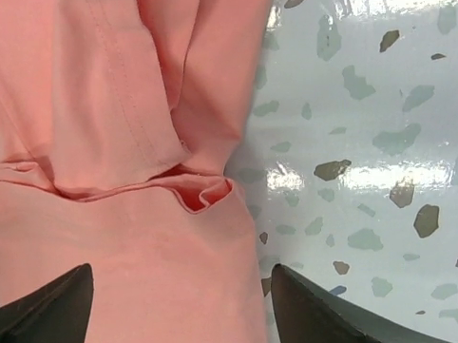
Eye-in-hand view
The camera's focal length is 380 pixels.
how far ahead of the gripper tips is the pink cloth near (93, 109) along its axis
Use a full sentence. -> Moving straight along its axis, the tool tip reaches the level of the pink cloth after 9.2 cm.
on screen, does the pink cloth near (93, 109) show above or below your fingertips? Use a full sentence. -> In the photo, the pink cloth near (93, 109) is above the fingertips.
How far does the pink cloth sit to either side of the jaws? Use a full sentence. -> The left/right gap between the gripper fingers and the pink cloth measures 4.7 cm left.
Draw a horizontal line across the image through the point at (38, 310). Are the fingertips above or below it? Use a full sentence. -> The fingertips appear above the point at (38, 310) in the image.
